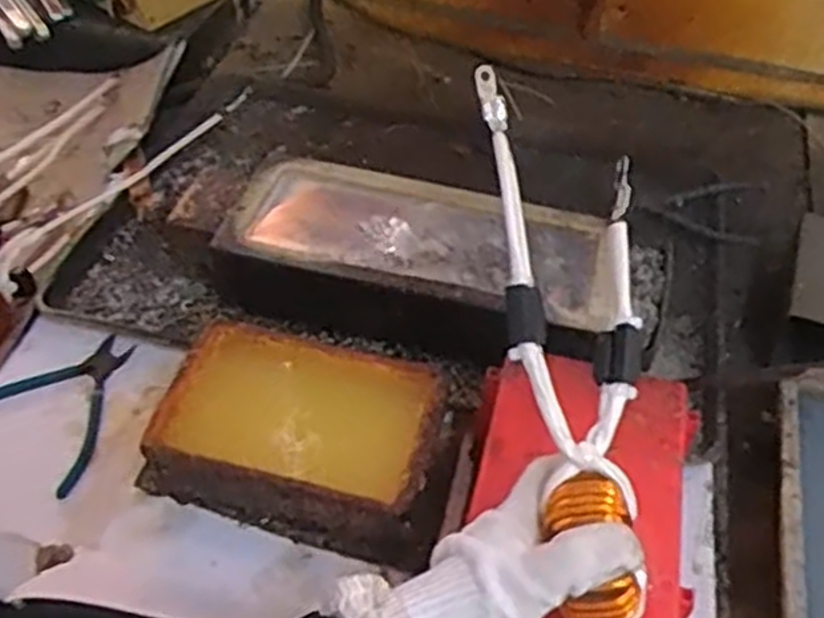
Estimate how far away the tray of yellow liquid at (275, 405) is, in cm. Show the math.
Opposite edges: (171, 384), (429, 444)
Actual span ≈ 20.5 cm
Span in the image = sqrt((429 - 171)^2 + (444 - 384)^2) = 265 px
Focal length ≈ 900 px
Distance from the camera = focal length * actual span / span in the image = 900 * 20.5 / 265 = 69.6 cm
